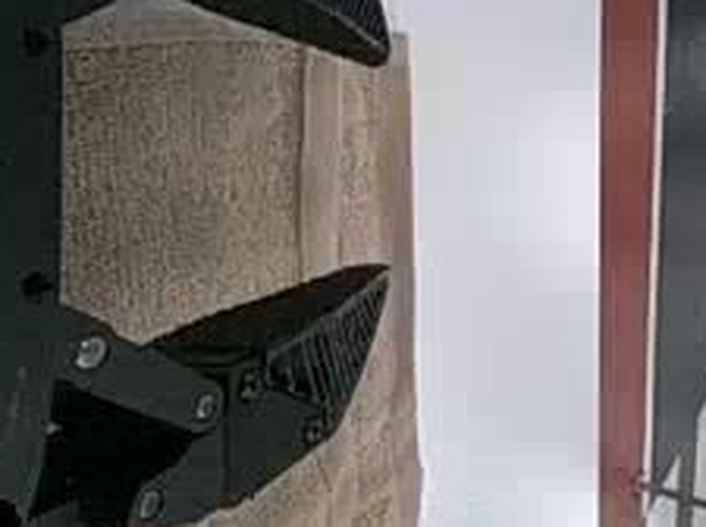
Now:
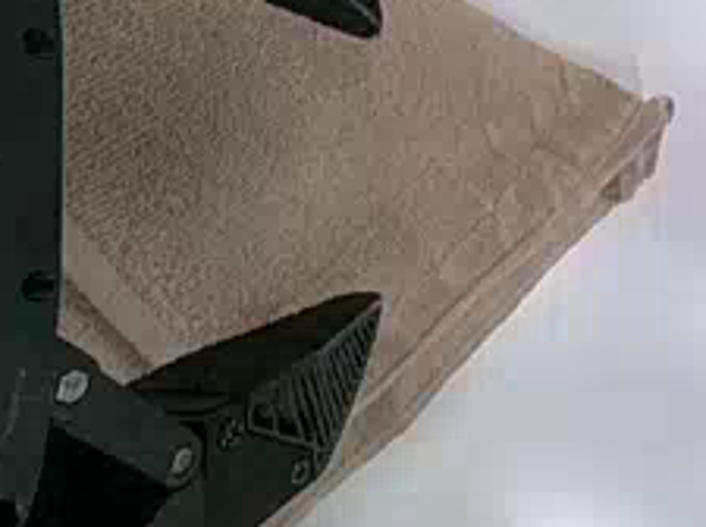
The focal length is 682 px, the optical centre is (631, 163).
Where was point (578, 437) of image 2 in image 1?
out of view
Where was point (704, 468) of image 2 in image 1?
out of view
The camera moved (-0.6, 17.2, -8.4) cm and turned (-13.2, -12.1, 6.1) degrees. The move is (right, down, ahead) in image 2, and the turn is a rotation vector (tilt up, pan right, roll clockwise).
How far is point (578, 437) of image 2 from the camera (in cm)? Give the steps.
In image 1: out of view, so can't triangulate
Depth ~ 44.6 cm
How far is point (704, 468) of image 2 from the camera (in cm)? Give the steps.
In image 1: out of view, so can't triangulate
Depth ~ 62.8 cm
